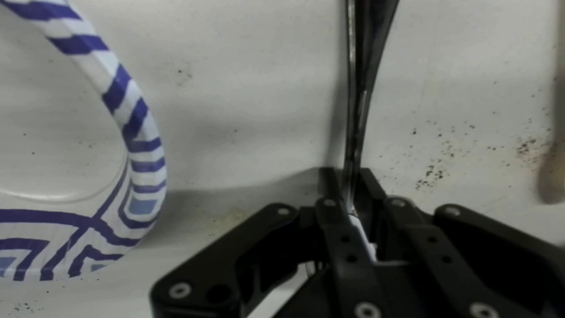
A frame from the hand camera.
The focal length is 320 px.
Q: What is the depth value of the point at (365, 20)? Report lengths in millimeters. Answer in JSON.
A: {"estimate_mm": 126}
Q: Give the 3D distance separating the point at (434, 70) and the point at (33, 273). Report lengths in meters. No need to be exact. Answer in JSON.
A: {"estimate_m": 0.21}
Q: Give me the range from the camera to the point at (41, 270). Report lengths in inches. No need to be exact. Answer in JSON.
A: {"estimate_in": 6}
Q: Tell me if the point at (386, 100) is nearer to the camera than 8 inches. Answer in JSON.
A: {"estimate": true}
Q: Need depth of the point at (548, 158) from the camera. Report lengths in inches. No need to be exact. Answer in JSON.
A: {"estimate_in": 7}
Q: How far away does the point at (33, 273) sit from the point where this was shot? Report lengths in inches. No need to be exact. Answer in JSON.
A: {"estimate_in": 6}
